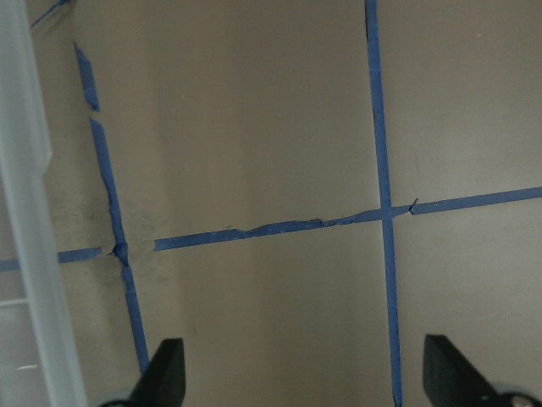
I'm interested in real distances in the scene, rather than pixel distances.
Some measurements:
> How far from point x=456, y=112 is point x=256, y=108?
Around 17.6cm
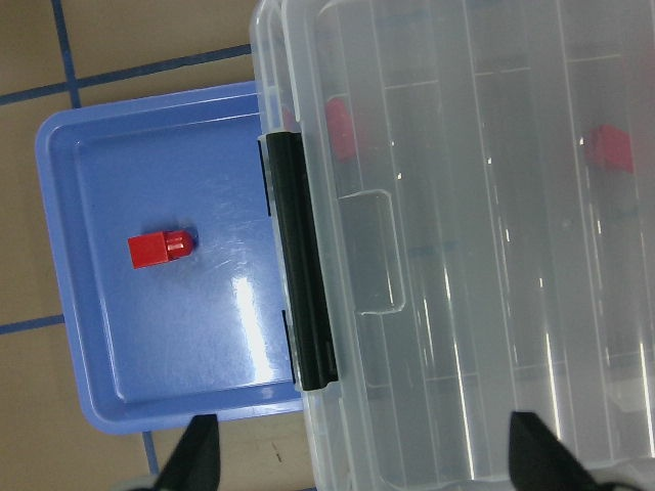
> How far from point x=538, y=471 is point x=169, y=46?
Around 50.4cm
